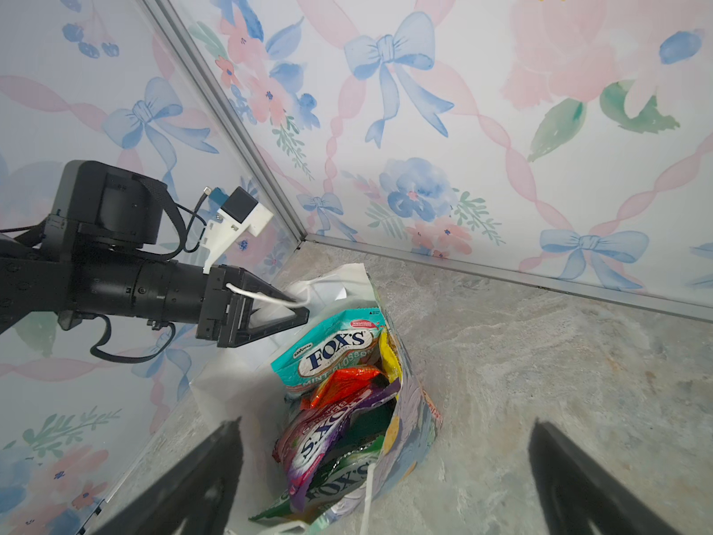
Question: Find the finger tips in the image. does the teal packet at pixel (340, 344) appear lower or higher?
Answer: The teal packet at pixel (340, 344) is higher in the image.

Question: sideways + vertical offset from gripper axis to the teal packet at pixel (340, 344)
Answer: Go 55 mm to the left and 158 mm down.

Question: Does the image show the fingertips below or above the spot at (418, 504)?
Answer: The fingertips appear above the spot at (418, 504) in the image.

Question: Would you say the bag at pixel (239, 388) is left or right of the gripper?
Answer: Confirmed: left.

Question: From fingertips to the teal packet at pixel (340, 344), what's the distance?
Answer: 285 mm away.

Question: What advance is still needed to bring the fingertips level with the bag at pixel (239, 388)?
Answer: Roughly 191 mm.

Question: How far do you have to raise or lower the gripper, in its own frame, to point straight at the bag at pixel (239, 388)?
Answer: The TCP, moving up or down in the gripper frame to center on the bag at pixel (239, 388), needs to go 185 mm down.

